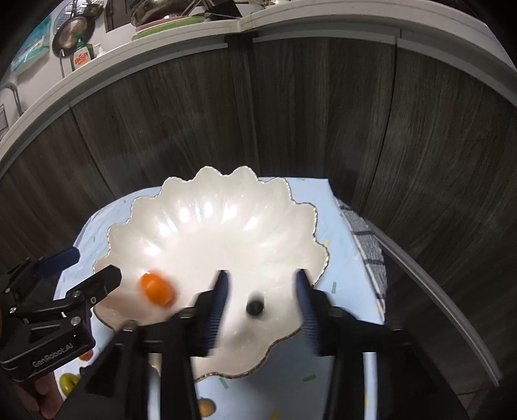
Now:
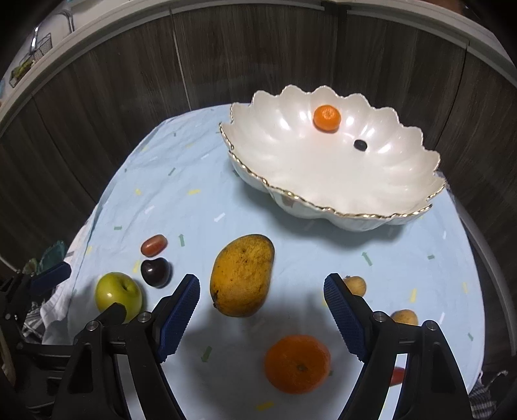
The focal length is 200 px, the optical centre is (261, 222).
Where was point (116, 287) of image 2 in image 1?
[70, 384]
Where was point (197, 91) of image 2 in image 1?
[112, 176]
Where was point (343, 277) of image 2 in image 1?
[201, 395]
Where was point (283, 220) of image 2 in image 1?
hidden
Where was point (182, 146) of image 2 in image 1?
[97, 254]
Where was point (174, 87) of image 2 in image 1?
[93, 177]
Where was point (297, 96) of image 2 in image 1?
[178, 189]
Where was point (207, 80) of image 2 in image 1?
[119, 163]
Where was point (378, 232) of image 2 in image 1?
hidden
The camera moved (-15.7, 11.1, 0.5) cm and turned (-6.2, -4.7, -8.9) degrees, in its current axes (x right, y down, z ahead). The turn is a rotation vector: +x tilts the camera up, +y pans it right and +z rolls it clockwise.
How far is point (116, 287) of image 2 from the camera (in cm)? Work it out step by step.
Same point in image 1: (70, 384)
Lens distortion: too large to triangulate
Depth ~ 13.0 cm
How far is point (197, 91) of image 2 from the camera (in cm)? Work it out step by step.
Same point in image 1: (112, 176)
Lens distortion: too large to triangulate
Depth ~ 40.0 cm
